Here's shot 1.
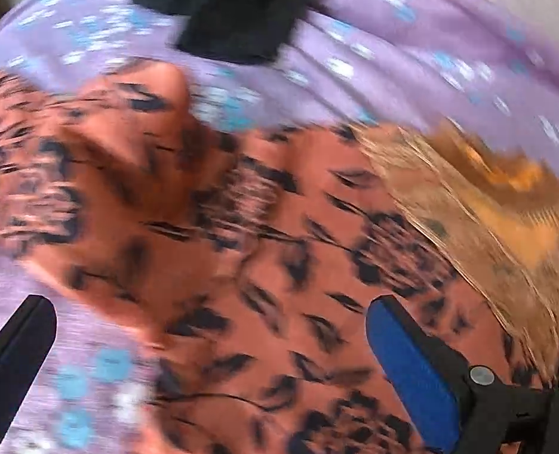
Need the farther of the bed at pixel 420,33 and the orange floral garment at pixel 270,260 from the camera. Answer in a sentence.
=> Comparing the bed at pixel 420,33 with the orange floral garment at pixel 270,260, the object at greater depth is the bed.
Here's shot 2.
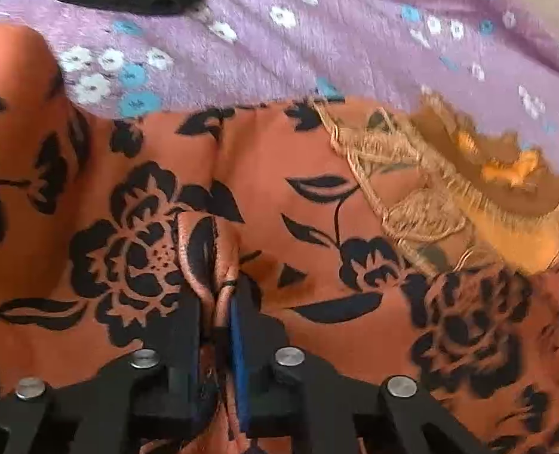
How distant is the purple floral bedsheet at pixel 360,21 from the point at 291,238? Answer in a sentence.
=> The point at 291,238 and the purple floral bedsheet at pixel 360,21 are 24.0 centimeters apart.
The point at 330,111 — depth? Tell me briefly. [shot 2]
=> The camera depth at the point at 330,111 is 20.3 centimeters.
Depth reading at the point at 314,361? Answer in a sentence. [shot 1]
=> The camera's distance to the point at 314,361 comes out to 18.5 centimeters.
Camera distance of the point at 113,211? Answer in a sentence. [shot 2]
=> The estimated depth of the point at 113,211 from the camera is 14.7 centimeters.
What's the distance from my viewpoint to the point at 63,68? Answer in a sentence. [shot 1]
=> The distance between the lens and the point at 63,68 is 33.5 centimeters.
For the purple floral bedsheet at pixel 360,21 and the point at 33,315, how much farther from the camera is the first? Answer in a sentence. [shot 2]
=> The purple floral bedsheet at pixel 360,21 sits deeper in the scene than the point at 33,315, by 18.5 centimeters.
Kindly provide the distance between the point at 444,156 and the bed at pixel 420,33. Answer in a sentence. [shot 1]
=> Between the point at 444,156 and the bed at pixel 420,33, the distance is 25.9 centimeters.
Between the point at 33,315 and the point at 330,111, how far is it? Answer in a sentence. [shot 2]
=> The distance separating the point at 330,111 and the point at 33,315 is roughly 18.1 centimeters.
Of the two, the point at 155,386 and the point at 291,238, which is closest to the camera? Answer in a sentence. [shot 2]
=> For the point at 155,386 versus the point at 291,238, closer to the camera is the point at 155,386.
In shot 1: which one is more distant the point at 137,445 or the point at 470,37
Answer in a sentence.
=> Of the point at 137,445 and the point at 470,37, the one farther from the camera is the point at 470,37.
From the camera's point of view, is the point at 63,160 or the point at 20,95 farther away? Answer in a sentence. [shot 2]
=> As for the point at 20,95 and the point at 63,160, the farther away is the point at 63,160.
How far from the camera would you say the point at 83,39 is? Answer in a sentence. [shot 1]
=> Measured from the camera, the point at 83,39 is 37.2 centimeters away.
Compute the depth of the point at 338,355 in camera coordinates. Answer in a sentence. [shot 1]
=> From the lens, the point at 338,355 is about 18.9 centimeters away.
